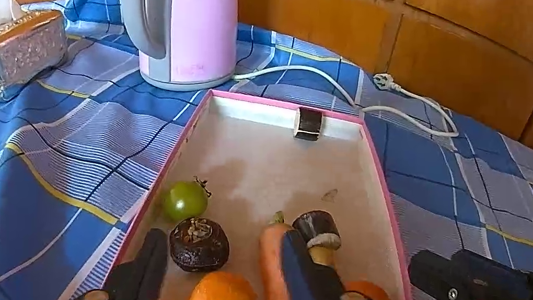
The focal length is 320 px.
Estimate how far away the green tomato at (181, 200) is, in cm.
23.1
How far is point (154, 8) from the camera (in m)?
0.35
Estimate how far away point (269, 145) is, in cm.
33.6
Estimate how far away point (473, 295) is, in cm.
8.0
